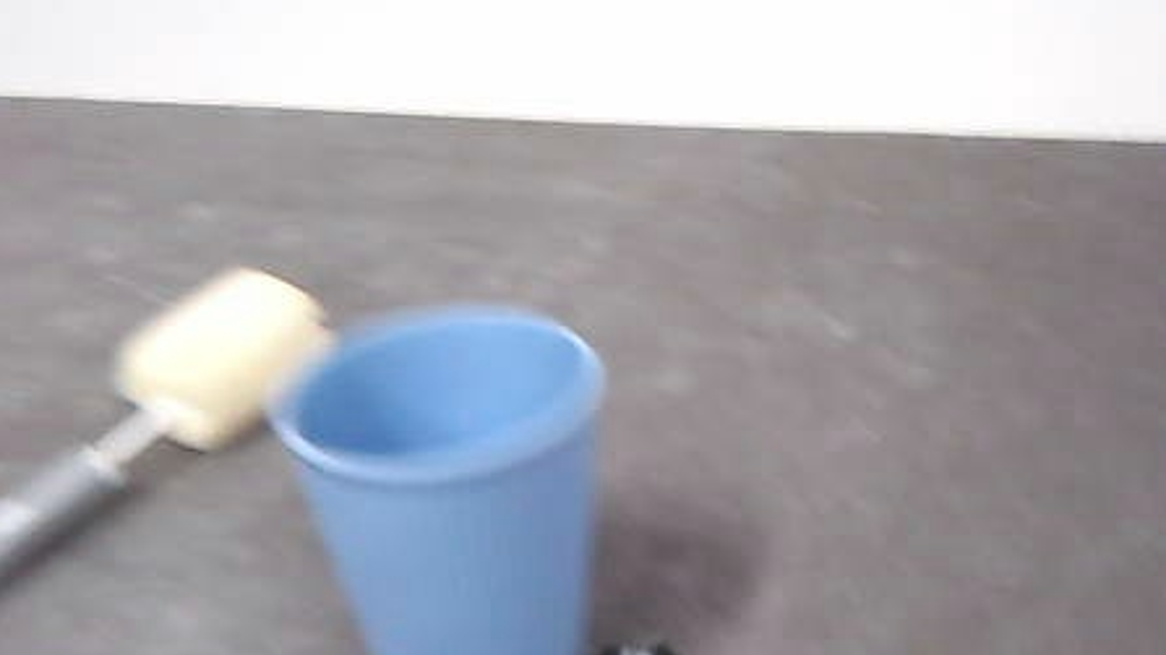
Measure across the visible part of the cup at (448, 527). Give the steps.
Real size ~ 6.9 cm
Edges: (338, 573), (594, 467)
Size in the image = sqrt((594 - 338)**2 + (573 - 467)**2) = 277 px
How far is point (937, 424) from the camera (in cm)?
45.8
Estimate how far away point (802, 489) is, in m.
0.430
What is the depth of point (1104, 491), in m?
0.414
